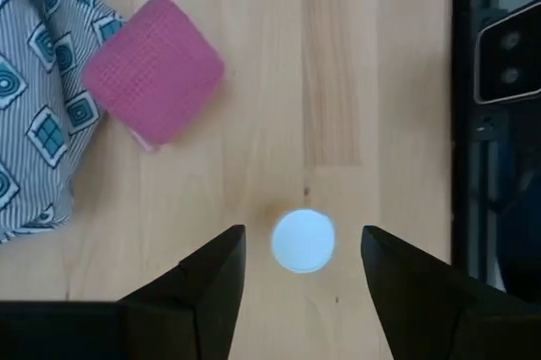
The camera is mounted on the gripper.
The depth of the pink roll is fourteen centimetres.
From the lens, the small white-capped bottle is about thirteen centimetres away.
